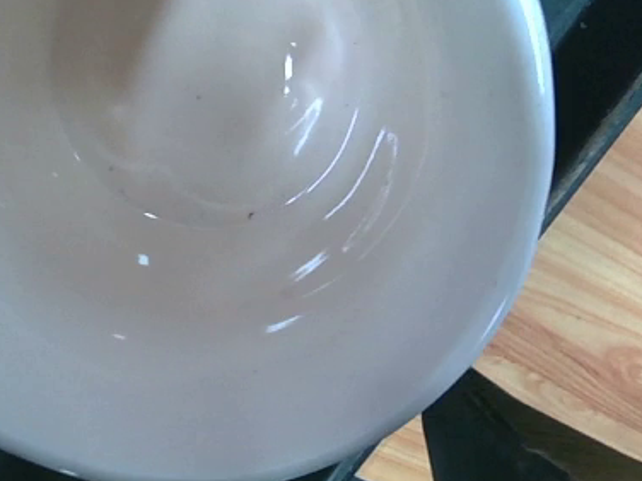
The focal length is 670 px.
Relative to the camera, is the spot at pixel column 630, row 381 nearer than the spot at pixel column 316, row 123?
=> no
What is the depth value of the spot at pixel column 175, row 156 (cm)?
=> 11.5 centimetres
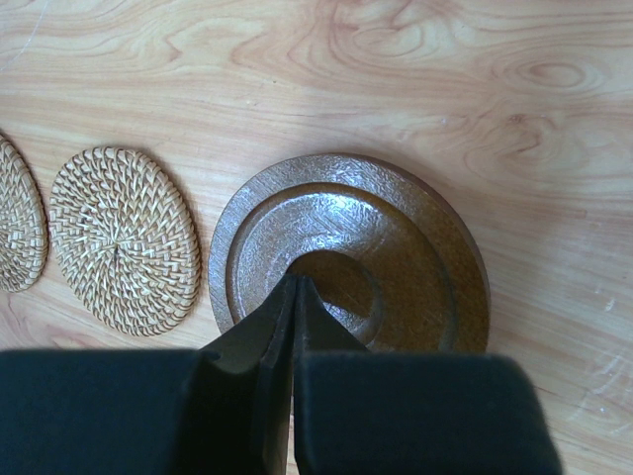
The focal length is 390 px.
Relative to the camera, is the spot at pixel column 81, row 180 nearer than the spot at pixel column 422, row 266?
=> no
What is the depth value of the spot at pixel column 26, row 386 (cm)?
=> 3.2 centimetres
